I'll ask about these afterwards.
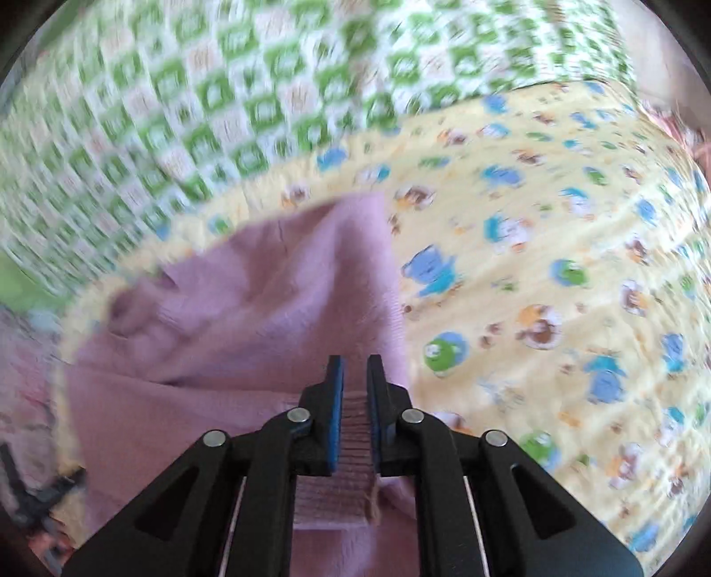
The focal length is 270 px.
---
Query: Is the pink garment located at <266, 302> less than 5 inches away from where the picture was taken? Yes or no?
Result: no
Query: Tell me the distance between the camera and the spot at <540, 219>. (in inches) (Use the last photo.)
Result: 6.5 inches or so.
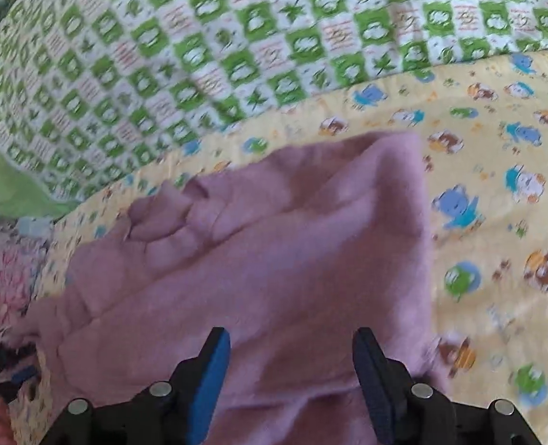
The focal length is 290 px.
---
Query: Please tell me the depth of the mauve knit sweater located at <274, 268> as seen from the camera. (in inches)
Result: It's roughly 9.1 inches from the lens.
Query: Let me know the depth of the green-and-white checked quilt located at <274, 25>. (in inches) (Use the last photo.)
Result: That's 10.9 inches.
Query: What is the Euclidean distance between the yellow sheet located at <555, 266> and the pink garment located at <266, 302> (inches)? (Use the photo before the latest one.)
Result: approx 8.2 inches
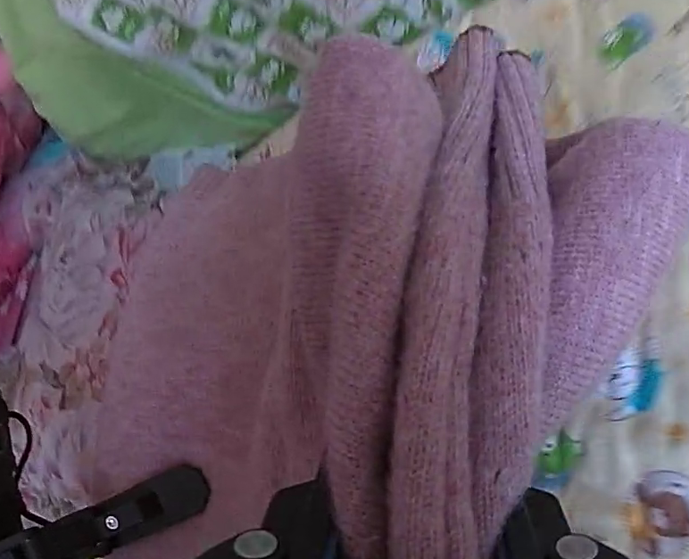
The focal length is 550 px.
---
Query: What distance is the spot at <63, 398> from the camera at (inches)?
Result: Roughly 21.1 inches.
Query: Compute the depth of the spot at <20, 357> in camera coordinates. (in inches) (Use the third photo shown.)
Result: Looks like 22.4 inches.
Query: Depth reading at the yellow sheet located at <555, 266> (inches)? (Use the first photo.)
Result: It's about 6.0 inches away.
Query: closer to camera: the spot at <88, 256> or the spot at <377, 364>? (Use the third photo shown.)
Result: It looks like the spot at <377, 364> is nearer.
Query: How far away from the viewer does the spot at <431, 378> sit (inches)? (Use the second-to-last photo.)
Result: It's 5.2 inches away.
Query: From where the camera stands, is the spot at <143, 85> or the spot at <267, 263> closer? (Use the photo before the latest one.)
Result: Closer: the spot at <267, 263>
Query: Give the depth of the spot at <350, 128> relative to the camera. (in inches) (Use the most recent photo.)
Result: Approximately 4.2 inches.
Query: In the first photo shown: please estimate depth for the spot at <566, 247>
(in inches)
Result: Depth: 6.0 inches.
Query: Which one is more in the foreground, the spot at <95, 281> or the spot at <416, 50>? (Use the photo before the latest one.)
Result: The spot at <416, 50>.
